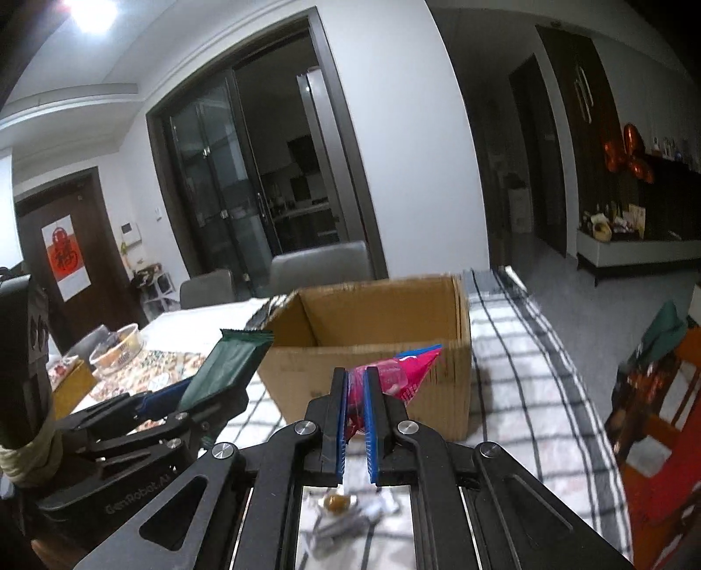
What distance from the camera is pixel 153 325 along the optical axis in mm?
965

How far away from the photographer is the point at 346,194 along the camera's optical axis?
1.526 metres

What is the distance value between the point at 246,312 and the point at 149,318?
1933mm

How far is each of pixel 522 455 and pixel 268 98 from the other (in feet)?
13.509

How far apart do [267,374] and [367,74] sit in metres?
1.460

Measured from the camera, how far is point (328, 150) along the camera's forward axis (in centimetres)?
146.0

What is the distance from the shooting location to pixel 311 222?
3.506 meters

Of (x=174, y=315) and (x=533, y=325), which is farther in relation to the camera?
(x=174, y=315)

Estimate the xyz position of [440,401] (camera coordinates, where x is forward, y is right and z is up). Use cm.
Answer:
(23.8, 8.2, -9.6)

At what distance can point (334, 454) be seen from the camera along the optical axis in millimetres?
72

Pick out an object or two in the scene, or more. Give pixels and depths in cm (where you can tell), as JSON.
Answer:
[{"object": "pink candy bag", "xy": [394, 377], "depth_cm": 12.6}, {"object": "cardboard box", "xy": [373, 342]}]

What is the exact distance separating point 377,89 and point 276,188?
2.934 meters

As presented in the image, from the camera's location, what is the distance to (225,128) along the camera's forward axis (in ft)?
4.597

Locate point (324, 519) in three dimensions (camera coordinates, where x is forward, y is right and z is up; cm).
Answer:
(22.0, -3.2, -23.3)

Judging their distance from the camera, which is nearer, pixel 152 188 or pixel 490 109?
pixel 152 188

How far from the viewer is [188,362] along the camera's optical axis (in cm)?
60.0

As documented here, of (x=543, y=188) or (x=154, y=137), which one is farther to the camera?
(x=543, y=188)

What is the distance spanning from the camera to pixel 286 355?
0.261 meters
